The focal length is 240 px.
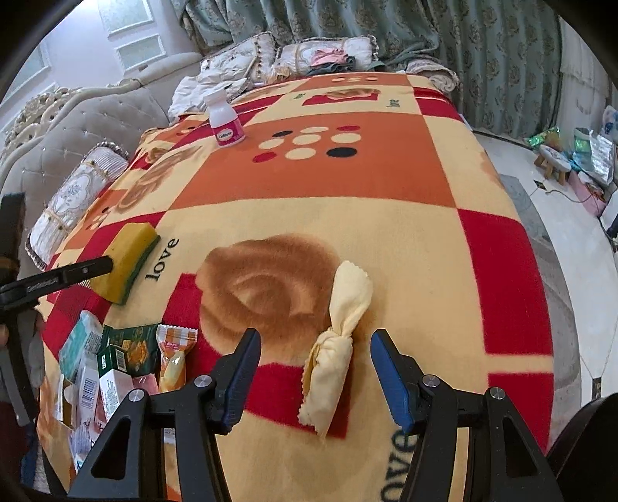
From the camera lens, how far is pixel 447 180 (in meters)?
0.20

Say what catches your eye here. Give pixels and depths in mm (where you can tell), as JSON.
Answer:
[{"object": "small stool", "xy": [553, 161]}, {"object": "blanket", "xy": [347, 186], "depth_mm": 213}, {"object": "knotted pale yellow cloth", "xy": [335, 339], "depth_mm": 118}, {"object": "bolster", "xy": [73, 200]}]

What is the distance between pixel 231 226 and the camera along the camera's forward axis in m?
0.21

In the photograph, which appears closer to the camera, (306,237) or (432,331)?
(432,331)

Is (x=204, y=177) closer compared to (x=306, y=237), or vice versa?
(x=306, y=237)

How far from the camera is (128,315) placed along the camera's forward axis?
18.2cm

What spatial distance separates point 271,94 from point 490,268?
72.8 cm

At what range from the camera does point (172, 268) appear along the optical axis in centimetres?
20.2

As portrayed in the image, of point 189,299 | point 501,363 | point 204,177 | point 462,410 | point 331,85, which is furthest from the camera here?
point 331,85

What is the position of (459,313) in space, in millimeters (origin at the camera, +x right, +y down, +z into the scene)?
(92, 24, 126)

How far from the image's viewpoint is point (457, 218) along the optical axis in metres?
0.17

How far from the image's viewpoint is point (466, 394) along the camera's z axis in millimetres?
68

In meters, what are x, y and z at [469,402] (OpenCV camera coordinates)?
(0.058, 0.047, 0.064)

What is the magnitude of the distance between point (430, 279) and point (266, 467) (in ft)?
0.50

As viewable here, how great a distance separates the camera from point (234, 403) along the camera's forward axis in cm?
7.4

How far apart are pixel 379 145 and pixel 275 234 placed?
0.18 metres

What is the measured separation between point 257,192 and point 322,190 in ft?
0.23

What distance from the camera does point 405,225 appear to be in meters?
0.17
